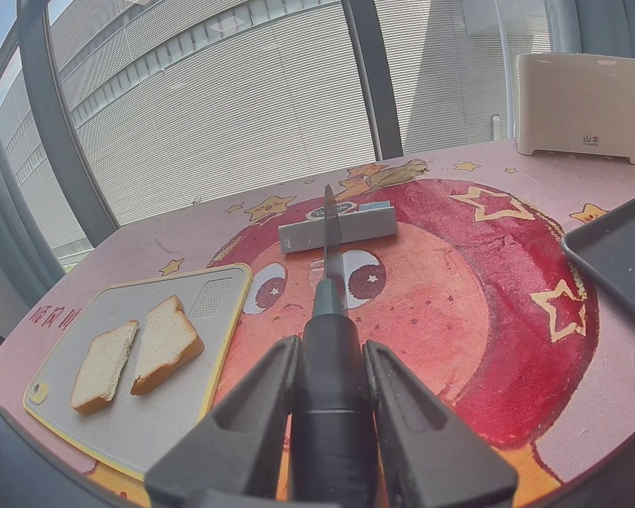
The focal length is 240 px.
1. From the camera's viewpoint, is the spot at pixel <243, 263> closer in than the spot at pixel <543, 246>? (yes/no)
No.
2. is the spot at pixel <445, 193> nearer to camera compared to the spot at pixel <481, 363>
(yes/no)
No.
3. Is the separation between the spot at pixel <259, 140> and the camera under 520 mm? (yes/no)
No.
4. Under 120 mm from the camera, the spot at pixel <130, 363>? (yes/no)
No.
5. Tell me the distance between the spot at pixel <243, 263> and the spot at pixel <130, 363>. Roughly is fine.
Taking depth into account, the spot at pixel <243, 263> and the spot at pixel <130, 363> are 139 mm apart.
